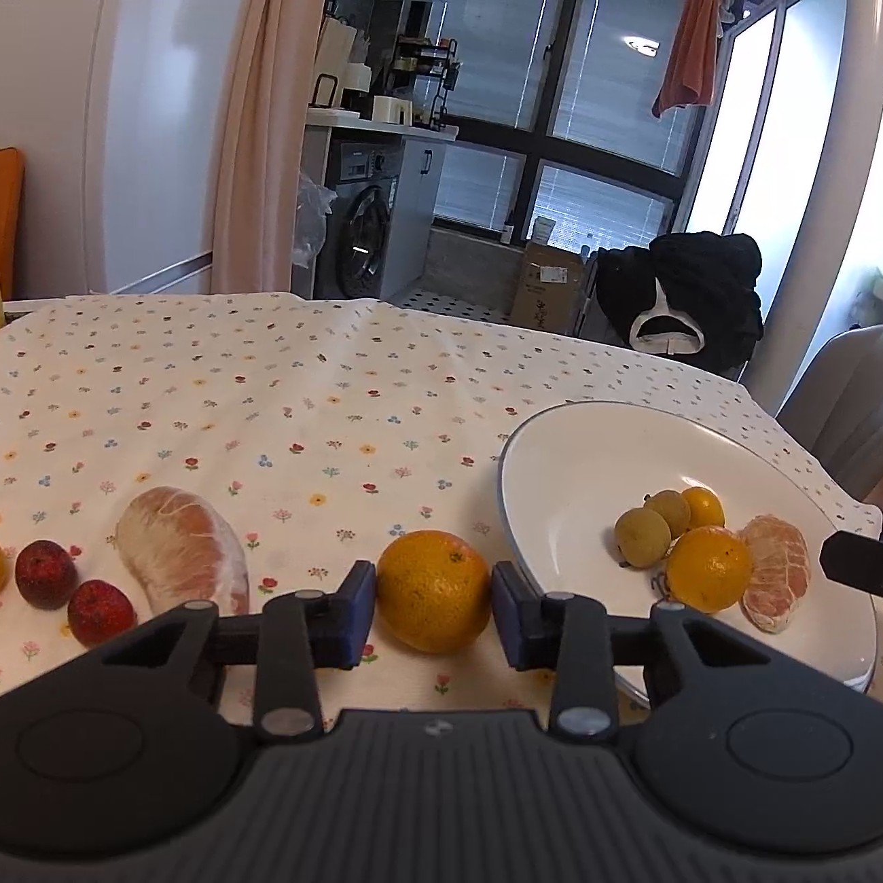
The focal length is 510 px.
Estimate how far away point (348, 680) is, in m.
0.157
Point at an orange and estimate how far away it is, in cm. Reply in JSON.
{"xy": [434, 589], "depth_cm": 13.5}
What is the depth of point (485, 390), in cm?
33.7
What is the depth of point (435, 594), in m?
0.134
